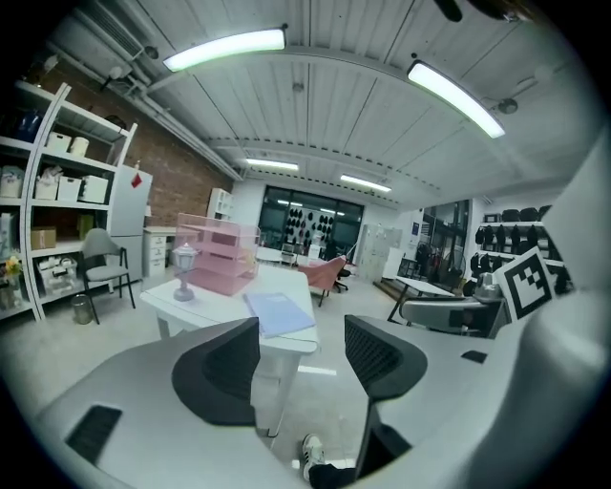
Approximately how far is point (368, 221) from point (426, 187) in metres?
2.12

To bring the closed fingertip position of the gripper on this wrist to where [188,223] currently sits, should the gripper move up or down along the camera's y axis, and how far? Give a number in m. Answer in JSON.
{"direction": "up", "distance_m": 0.150}

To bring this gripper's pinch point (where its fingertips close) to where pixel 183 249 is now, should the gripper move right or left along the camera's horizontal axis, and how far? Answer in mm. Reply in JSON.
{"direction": "left", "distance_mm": 390}

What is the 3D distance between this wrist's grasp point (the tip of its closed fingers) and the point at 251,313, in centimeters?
42.0

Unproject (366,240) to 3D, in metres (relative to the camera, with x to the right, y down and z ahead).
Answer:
(1.918, -0.192, 4.210)

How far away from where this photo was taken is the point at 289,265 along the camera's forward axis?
15.302 ft

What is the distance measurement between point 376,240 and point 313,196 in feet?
8.07

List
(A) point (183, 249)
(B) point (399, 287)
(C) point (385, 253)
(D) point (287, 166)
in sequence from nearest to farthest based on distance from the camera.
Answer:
(A) point (183, 249)
(D) point (287, 166)
(B) point (399, 287)
(C) point (385, 253)

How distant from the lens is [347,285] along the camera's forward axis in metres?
3.70

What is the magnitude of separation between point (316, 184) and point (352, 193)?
4.095 ft

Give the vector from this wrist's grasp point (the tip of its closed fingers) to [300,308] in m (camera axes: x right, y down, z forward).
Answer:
(-0.021, 0.188, 0.430)

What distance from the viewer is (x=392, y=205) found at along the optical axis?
4.48m

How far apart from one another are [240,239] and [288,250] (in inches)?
166.09

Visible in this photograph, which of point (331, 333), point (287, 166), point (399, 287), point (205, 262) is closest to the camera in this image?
point (205, 262)

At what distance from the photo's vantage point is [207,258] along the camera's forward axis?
511 millimetres

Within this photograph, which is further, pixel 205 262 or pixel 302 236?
pixel 302 236

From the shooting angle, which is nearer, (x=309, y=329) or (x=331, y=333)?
(x=309, y=329)

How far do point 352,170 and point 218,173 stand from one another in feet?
12.29

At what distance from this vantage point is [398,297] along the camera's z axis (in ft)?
9.66

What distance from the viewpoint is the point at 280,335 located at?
0.37 metres

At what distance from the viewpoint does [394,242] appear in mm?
4229

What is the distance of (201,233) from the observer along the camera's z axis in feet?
1.64

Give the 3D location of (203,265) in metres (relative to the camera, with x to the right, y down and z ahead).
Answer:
(-0.402, 0.075, 0.514)

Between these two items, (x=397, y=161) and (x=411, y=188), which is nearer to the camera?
(x=397, y=161)

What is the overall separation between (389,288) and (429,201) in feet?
9.30

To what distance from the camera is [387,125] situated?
1563 mm

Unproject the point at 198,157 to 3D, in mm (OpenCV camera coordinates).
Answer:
(-2496, -2123, 2647)
